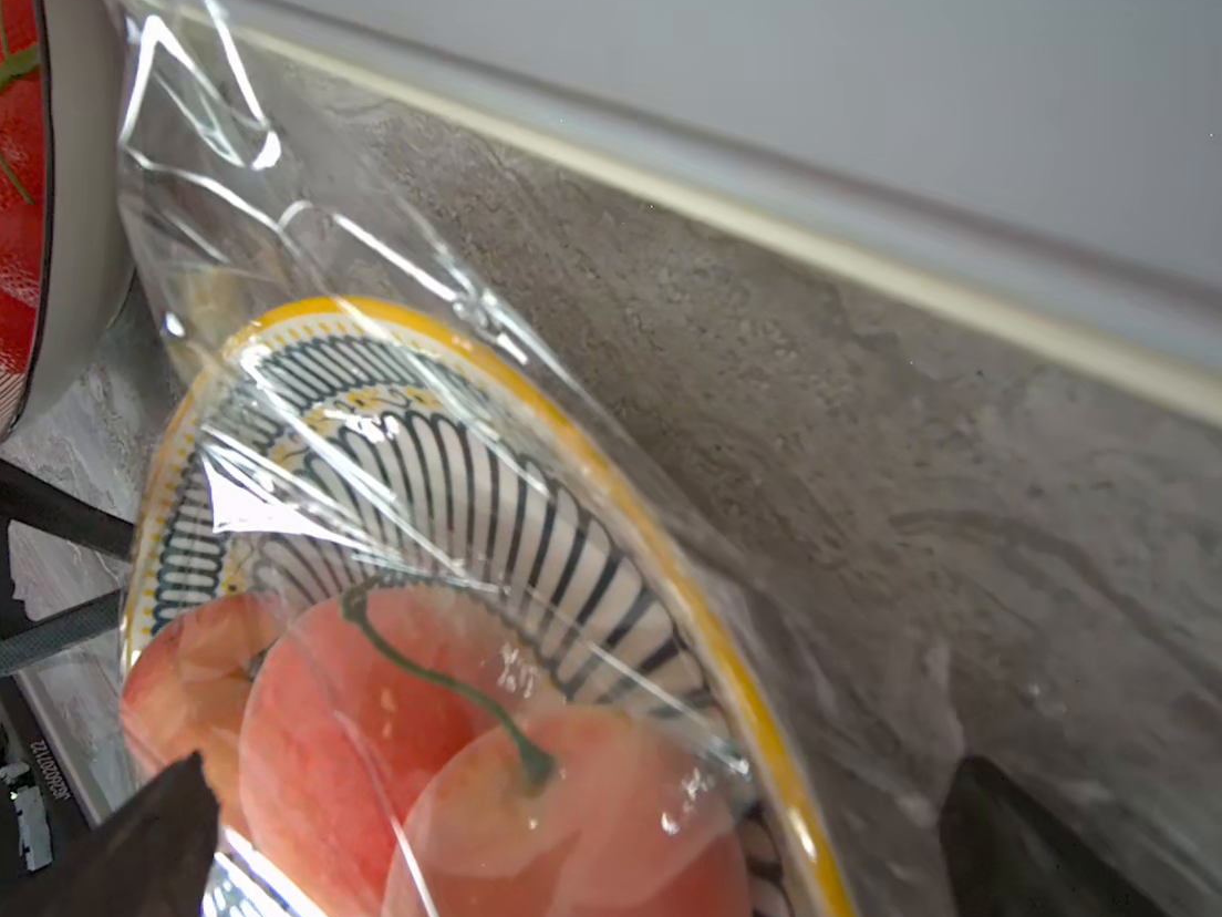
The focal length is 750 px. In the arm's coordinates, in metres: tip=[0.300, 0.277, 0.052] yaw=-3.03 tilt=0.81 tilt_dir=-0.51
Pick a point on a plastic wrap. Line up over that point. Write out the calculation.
Plastic wrap: at (393, 900)
Where the gripper would land: (572, 803)
Gap right in the picture: about -0.016 m
Gap up in the picture: about -0.010 m
Picture right, in the arm's axes = (cos(yaw), sin(yaw)) = (cos(-3.03), sin(-3.03)) = (-0.994, -0.111)
Picture up, in the arm's axes = (-sin(yaw), cos(yaw)) = (0.111, -0.994)
Move = gap right * picture right + gap up * picture up = -0.016 * (-0.994, -0.111) + (-0.010) * (0.111, -0.994) = (0.015, 0.012) m
Target = tip + move = (0.300, 0.277) + (0.015, 0.012) = (0.315, 0.289) m
Distance to move = sqrt(0.015^2 + 0.012^2) = 0.019 m
Lined up to begin with (within 0.02 m)? 0.019 < 0.02, so yes
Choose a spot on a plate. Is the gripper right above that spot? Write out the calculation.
Plate: at (518, 498)
Where the gripper would land: (572, 803)
Gap right in the picture: about -0.030 m
Gap up in the picture: about 0.031 m
Picture right, in the arm's axes = (cos(yaw), sin(yaw)) = (cos(-3.03), sin(-3.03)) = (-0.994, -0.111)
Picture up, in the arm's axes = (-sin(yaw), cos(yaw)) = (0.111, -0.994)
Move = gap right * picture right + gap up * picture up = -0.030 * (-0.994, -0.111) + 0.031 * (0.111, -0.994) = (0.033, -0.027) m
Target = tip + move = (0.300, 0.277) + (0.033, -0.027) = (0.333, 0.250) m
Distance to move = sqrt(0.033^2 + (-0.027)^2) = 0.043 m
Lined up (within 0.02 m)? 0.043 >= 0.02, so no
